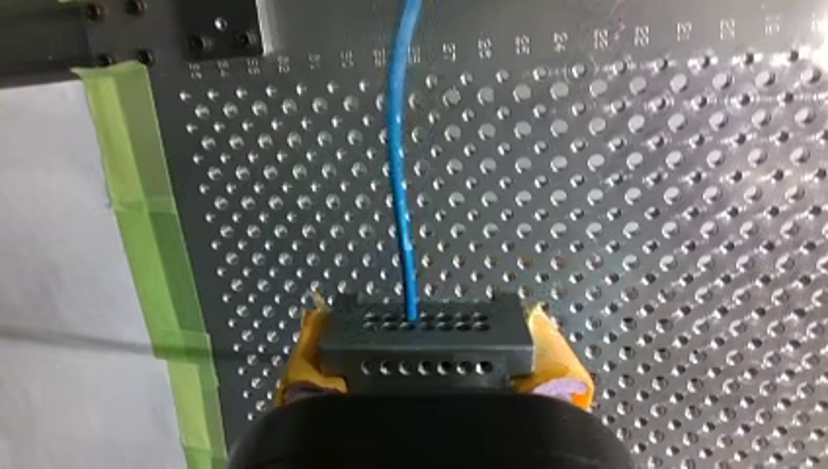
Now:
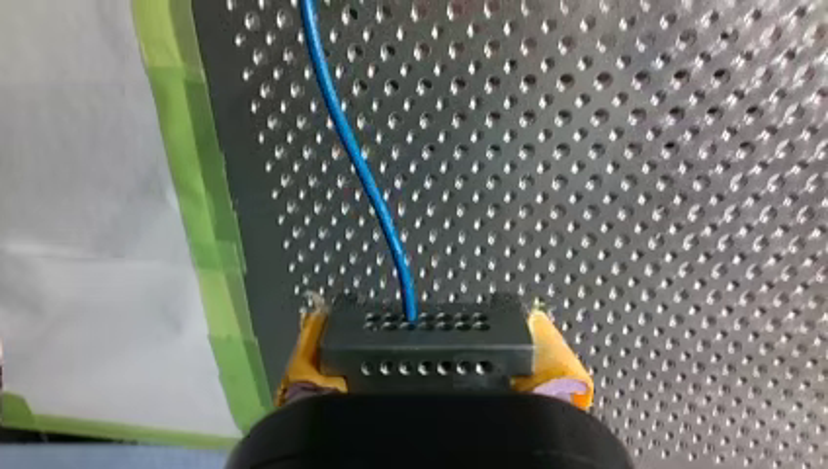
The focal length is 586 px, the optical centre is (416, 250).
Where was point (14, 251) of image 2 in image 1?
out of view
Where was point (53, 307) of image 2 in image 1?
out of view
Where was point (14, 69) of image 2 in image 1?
[80, 425]
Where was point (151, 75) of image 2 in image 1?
[186, 448]
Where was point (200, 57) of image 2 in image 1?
[225, 442]
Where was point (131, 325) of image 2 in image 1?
out of view
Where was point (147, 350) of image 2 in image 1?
out of view
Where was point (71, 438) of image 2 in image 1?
out of view
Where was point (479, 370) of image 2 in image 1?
moved
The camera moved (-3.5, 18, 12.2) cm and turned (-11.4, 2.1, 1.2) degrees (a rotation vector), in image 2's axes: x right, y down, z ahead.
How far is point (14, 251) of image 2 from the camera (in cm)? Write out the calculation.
In image 1: out of view, so can't triangulate
Estimated depth ≈ 50.9 cm
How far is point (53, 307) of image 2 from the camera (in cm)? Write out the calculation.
In image 1: out of view, so can't triangulate
Estimated depth ≈ 53.3 cm
